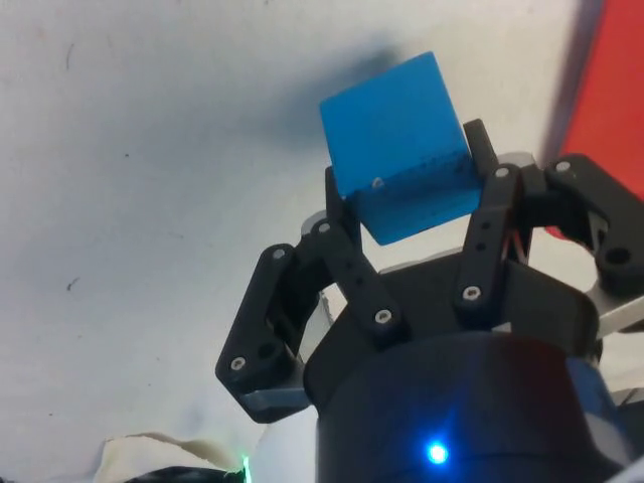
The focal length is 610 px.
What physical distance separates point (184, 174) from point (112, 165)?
35 millimetres

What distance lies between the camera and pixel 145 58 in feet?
0.839

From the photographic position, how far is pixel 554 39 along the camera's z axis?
284mm

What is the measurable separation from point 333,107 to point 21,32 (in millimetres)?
123

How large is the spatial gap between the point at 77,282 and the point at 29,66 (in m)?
0.164

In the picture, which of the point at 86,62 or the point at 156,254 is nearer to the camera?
the point at 86,62

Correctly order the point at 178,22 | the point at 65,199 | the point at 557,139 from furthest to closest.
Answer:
the point at 557,139 → the point at 65,199 → the point at 178,22

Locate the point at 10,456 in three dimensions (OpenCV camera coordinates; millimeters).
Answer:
(-307, 200, 604)

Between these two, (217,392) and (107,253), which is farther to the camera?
(217,392)

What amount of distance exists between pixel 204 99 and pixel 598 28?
175mm

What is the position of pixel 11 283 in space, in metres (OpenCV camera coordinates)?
(-0.187, 0.018, 0.370)

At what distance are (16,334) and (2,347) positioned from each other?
21 mm

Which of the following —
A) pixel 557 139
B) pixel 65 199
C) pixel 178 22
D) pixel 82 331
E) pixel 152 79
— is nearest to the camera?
pixel 178 22

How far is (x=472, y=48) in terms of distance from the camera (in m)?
0.281

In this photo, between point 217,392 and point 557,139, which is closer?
point 557,139

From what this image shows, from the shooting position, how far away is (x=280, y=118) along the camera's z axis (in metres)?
0.295

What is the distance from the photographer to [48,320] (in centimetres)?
41.2

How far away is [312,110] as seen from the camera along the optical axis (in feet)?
0.965

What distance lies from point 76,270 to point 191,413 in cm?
26.2

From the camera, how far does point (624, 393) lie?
2.568 feet

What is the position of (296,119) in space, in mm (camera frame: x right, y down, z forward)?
(-13, -65, 297)

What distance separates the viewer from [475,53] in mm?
283

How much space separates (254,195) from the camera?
34.0 cm
